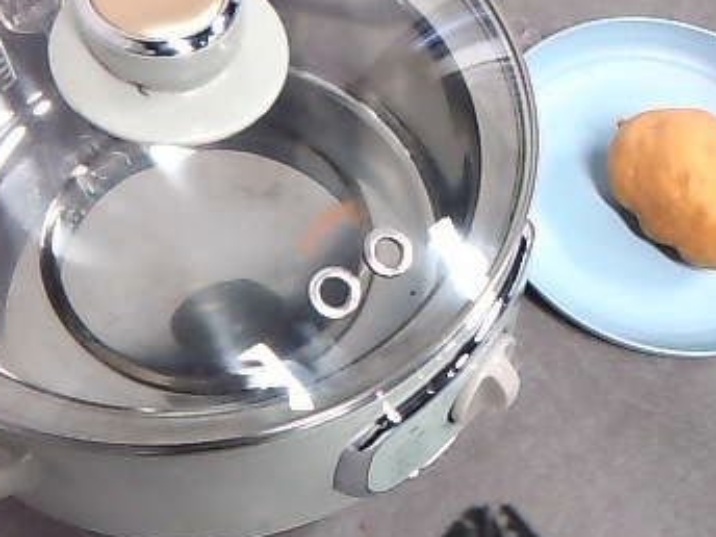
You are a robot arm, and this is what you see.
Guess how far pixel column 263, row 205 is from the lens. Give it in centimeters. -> 42.9 cm
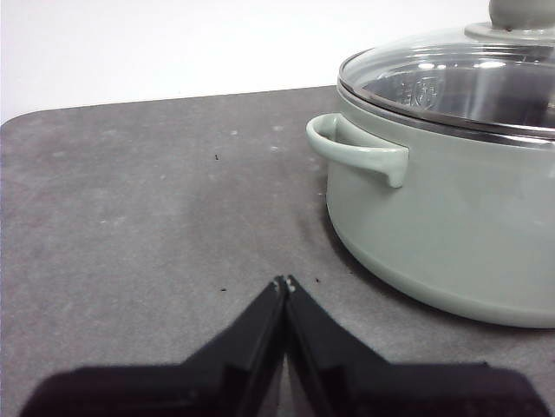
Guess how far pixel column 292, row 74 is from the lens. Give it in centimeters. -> 77.1 cm
